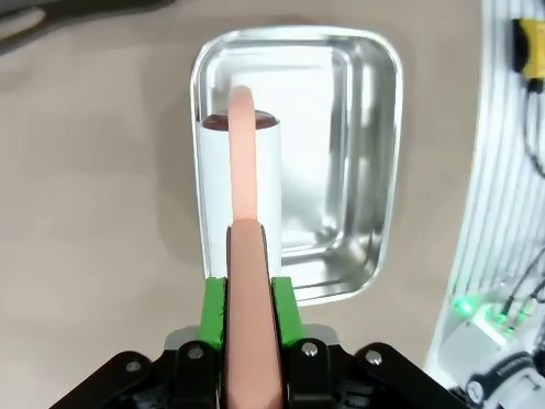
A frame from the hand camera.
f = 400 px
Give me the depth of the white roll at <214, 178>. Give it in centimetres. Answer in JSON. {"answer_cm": 20.5}
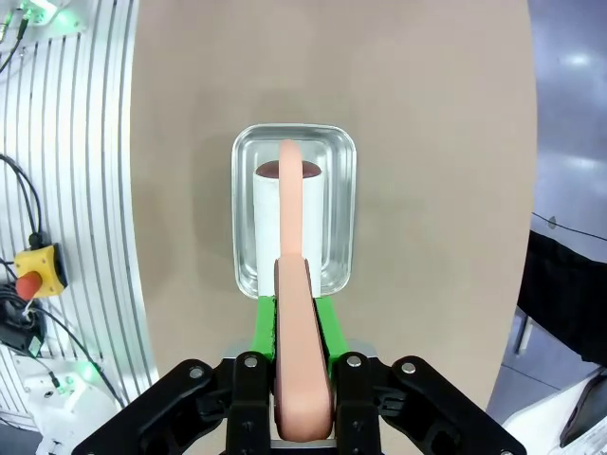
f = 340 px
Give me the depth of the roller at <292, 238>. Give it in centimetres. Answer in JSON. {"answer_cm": 16.8}
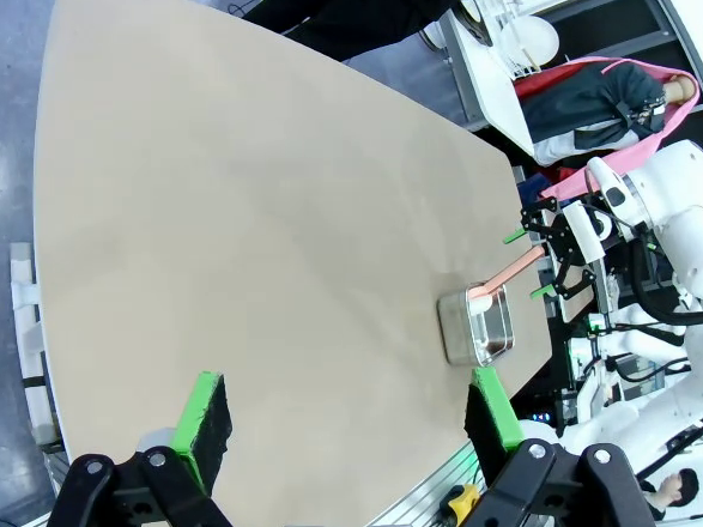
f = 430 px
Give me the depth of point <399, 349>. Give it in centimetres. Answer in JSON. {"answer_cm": 54.6}
